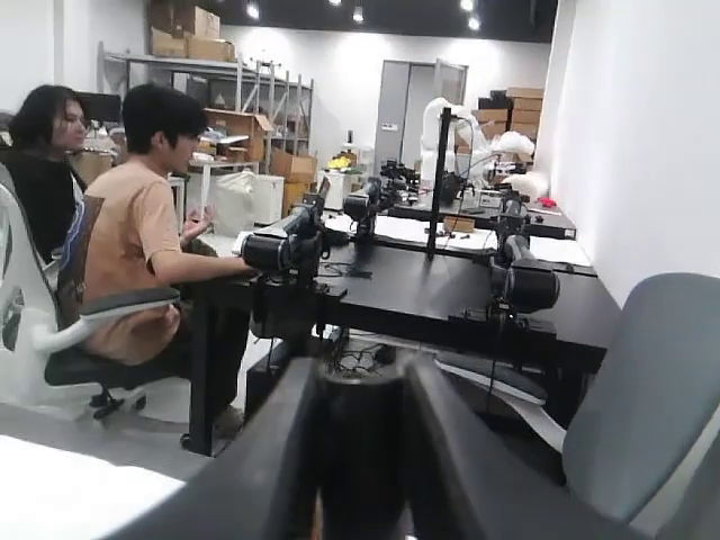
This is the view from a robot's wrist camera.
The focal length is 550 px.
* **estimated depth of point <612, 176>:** 201 centimeters
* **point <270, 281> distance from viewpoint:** 149 centimeters
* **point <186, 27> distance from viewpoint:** 618 centimeters
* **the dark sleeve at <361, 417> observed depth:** 10 centimeters
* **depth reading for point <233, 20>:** 676 centimeters
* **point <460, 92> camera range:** 708 centimeters
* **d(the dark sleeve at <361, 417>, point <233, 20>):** 738 centimeters
